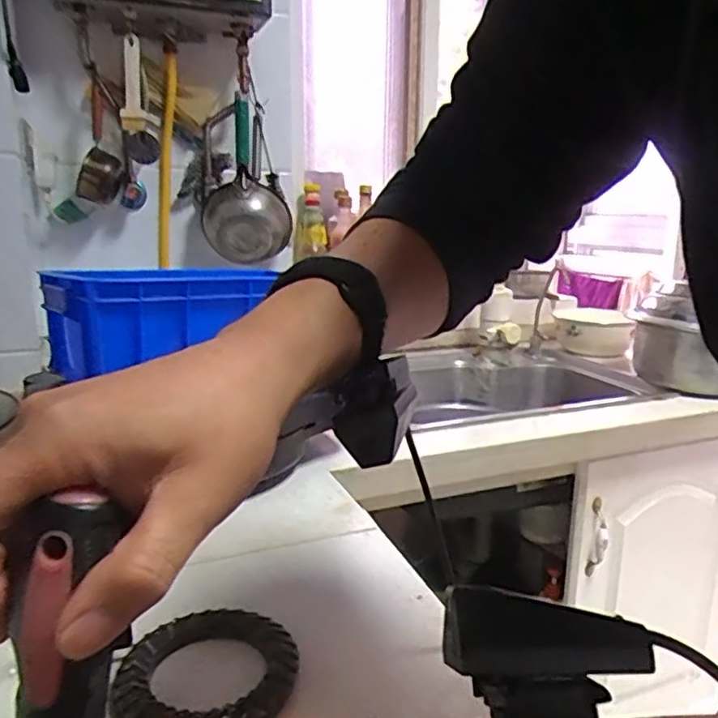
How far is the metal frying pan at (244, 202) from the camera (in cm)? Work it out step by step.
Opposite edges: (213, 116), (260, 262)
Real size ~ 28.7 cm
Size in the image = sqrt((260 - 213)**2 + (262 - 116)**2) = 153 px
Focal length ~ 620 px
Distance = focal length * real size / size in the image = 620 * 28.7 / 153 = 116.3 cm
